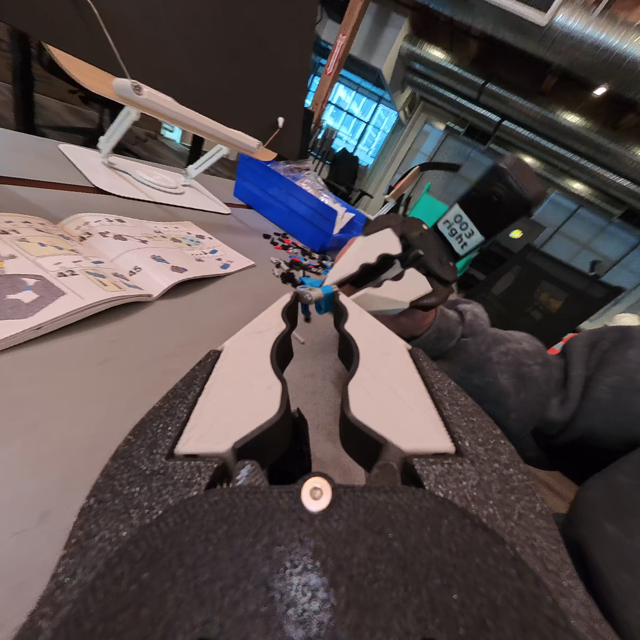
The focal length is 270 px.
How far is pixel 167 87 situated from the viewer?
0.34 m

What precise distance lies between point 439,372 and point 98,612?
0.09 metres

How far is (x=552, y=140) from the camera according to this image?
4287 millimetres

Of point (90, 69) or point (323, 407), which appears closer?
point (323, 407)

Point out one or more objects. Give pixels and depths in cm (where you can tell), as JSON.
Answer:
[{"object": "open building-instruction booklet", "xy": [114, 256], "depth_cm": 26.2}, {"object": "blue parts bin", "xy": [294, 204], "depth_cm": 58.6}, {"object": "white stand", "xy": [149, 173], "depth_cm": 47.5}, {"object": "grey work table", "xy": [86, 381], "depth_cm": 17.0}, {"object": "large gridded window", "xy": [356, 114]}]

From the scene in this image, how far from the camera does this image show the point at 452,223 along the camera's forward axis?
9.69 inches

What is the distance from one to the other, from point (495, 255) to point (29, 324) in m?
3.56

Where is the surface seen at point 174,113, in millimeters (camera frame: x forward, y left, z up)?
(344, 186, 264)

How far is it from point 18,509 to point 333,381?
22.3 cm

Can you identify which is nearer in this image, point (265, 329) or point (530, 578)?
point (530, 578)

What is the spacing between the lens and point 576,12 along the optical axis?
2.28 metres

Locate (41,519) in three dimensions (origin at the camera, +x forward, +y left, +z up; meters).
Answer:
(0.117, 0.122, -0.087)

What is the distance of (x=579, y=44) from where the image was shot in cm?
236.1

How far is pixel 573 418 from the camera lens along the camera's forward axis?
315mm

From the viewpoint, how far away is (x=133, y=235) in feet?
0.97

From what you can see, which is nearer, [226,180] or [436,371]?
[436,371]

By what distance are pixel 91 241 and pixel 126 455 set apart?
291 mm

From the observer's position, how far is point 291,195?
0.58m
